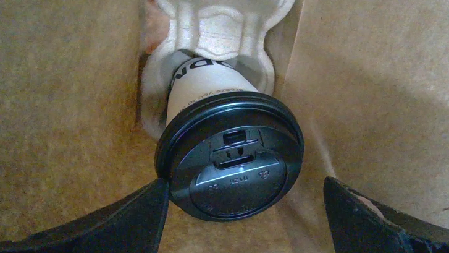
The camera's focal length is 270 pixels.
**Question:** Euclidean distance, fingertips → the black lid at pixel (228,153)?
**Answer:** 0.9 inches

